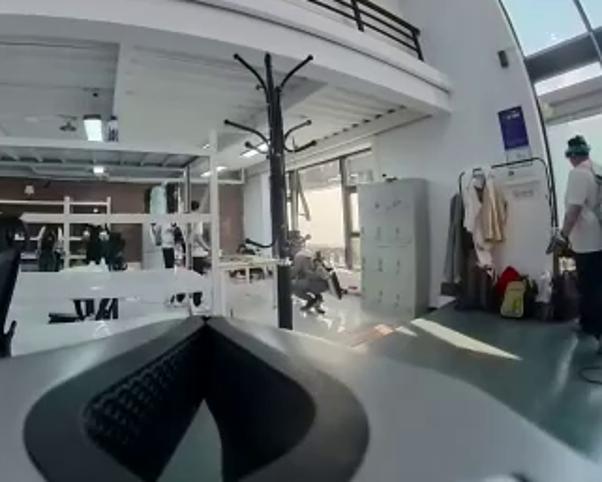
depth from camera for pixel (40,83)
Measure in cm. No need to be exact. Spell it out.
one hundred sixty-eight centimetres

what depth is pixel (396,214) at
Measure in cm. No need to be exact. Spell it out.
three hundred sixty centimetres

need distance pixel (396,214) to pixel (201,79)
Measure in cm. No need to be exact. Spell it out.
two hundred seventy-six centimetres

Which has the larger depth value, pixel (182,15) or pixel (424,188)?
pixel (424,188)

